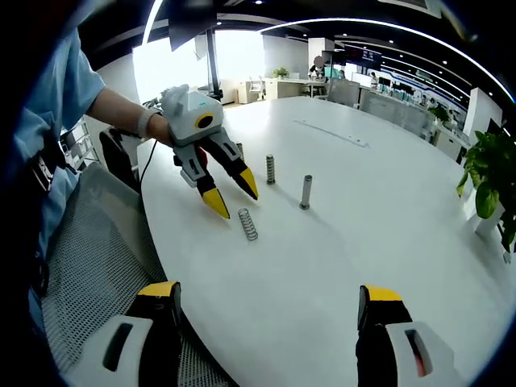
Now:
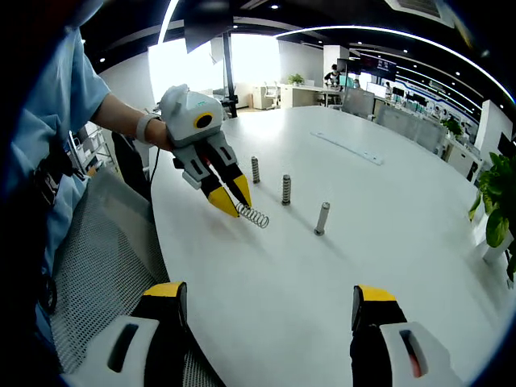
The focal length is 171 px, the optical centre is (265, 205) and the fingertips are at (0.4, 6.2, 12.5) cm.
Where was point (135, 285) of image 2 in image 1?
[126, 274]
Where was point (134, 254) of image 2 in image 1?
[125, 244]
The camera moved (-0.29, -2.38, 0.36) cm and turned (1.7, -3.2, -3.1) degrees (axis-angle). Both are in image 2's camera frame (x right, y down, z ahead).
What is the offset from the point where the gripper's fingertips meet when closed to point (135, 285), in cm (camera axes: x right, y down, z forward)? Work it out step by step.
In image 1: (126, 274)
Lens distortion: too large to triangulate
Estimated depth ≈ 17.6 cm
Right of the camera ≈ -19.0 cm
Down from the camera ≈ 11.8 cm
From the fingertips = (right, down, depth) − fingertips = (-19.0, 11.8, 17.6) − (0.4, 6.2, 12.5) = (-19.4, 5.6, 5.1) cm
Would closing now pinch that exact spot? no
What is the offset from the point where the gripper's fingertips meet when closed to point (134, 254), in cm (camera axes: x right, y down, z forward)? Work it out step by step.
In image 1: (125, 244)
Lens distortion: too large to triangulate
Estimated depth ≈ 22.6 cm
Right of the camera ≈ -23.1 cm
Down from the camera ≈ 8.6 cm
From the fingertips = (right, down, depth) − fingertips = (-23.1, 8.6, 22.6) − (0.4, 6.2, 12.5) = (-23.5, 2.4, 10.1) cm
Would closing now pinch that exact spot? no
